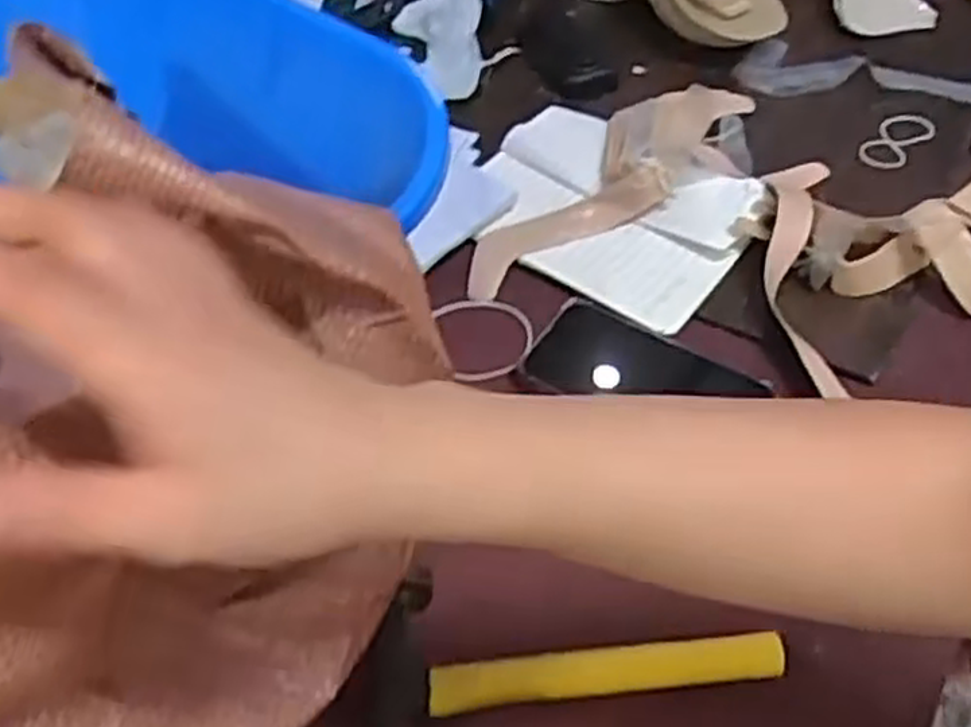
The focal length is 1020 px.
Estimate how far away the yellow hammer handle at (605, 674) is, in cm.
48.8
